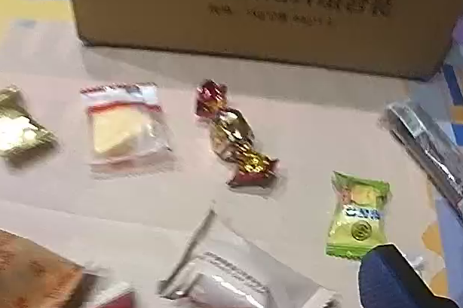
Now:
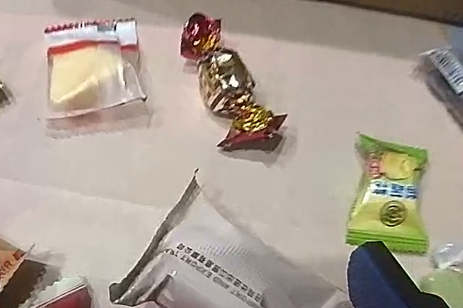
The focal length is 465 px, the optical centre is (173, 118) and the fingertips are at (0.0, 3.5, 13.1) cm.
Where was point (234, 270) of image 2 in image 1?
[246, 269]
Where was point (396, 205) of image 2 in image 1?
[363, 224]
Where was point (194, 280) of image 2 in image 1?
[218, 275]
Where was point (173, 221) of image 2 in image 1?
[198, 238]
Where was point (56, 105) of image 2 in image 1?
[98, 153]
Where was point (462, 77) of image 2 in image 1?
[417, 124]
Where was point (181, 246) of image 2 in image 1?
[208, 253]
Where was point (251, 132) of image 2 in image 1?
[252, 173]
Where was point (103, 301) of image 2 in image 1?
[146, 300]
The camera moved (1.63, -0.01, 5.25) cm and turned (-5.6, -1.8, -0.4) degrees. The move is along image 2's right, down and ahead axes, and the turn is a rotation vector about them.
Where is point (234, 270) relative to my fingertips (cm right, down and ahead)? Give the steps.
Same point in image 1: (246, 269)
Lens distortion: small
With the camera's turn undone = (246, 269) rotated by (5.6, 1.8, 0.4) degrees = (258, 221)
Shift in y = 221 - 270 = -49 px
Pixels from centre = 221 - 118 = 103 px
Depth = (focal length × move down - pixels from centre × move ahead) / shift = (465 × (-0.01) - 103 × 5.25) / (-49) = (-4.65 - 540.75) / (-49) = -545.4 / (-49) = 11.1 cm
Right of the camera ≈ 1.5 cm
Down from the camera ≈ 3.8 cm
From the fingertips = (right, down, depth) - fingertips = (1.5, 3.8, 11.1) - (0.0, 3.5, 13.1) = (1.5, 0.3, -2.0) cm
If I closed now, would that point be between the fingertips? yes
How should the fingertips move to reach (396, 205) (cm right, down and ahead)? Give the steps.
Same point in image 1: (363, 224)
Lens distortion: too large to triangulate
Depth by eye ≈ 14.5 cm
Right of the camera ≈ 7.7 cm
Down from the camera ≈ 3.0 cm
From the fingertips = (right, down, depth) - fingertips = (7.7, 3.0, 14.5) - (0.0, 3.5, 13.1) = (7.7, -0.5, 1.4) cm
If I closed now, would that point be between the fingertips? no
